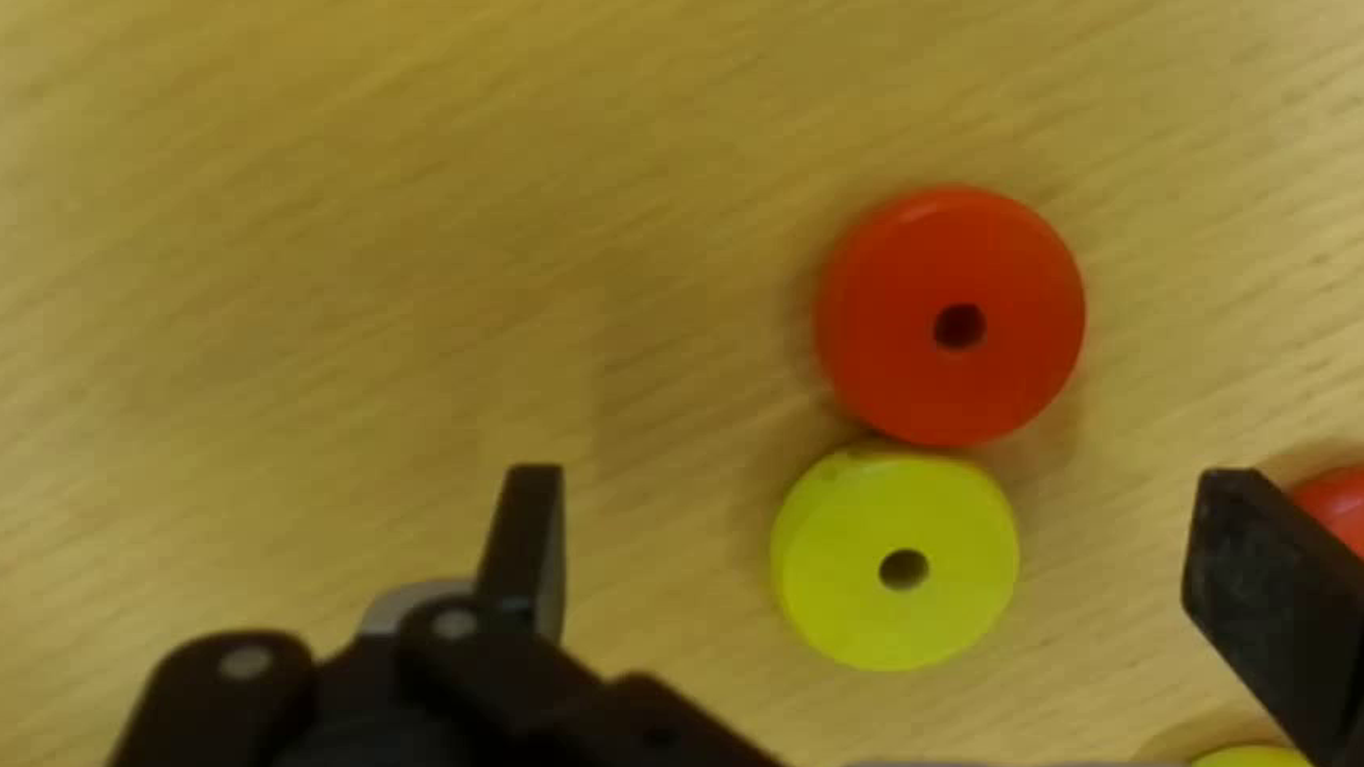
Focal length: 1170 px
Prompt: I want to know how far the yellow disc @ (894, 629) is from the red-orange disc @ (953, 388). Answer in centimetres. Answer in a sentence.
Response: In the real scene, the yellow disc @ (894, 629) and the red-orange disc @ (953, 388) are separated by 4.0 cm, point to point.

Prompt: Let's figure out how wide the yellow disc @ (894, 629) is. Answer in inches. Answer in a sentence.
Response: Width-wise, the yellow disc @ (894, 629) comes in at 1.5 in.

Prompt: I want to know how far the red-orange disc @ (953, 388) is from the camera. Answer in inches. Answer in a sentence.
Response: The distance from the camera to the red-orange disc @ (953, 388) is 6.4 in.

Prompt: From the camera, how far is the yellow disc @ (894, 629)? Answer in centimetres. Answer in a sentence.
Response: The yellow disc @ (894, 629) is at a depth of 17.6 cm.

